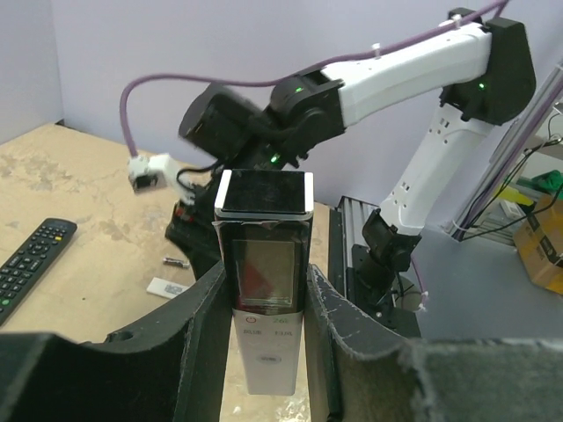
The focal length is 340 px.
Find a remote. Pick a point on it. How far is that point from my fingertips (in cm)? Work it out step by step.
Where the fingertips would meet: at (268, 270), depth ≈ 14.8 cm
Remote: at (33, 257), depth ≈ 47.4 cm
Forward = object depth - fingertip depth = 47.4 - 14.8 = 32.6 cm
Right of the fingertips ≈ -34.6 cm
Down from the fingertips ≈ 3.6 cm
Total distance = sqrt(forward^2 + right^2 + down^2) = sqrt(32.6^2 + (-34.6)^2 + 3.6^2) = 47.7 cm
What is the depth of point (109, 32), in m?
0.736
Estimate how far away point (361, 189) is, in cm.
87.0
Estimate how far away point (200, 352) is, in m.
0.087
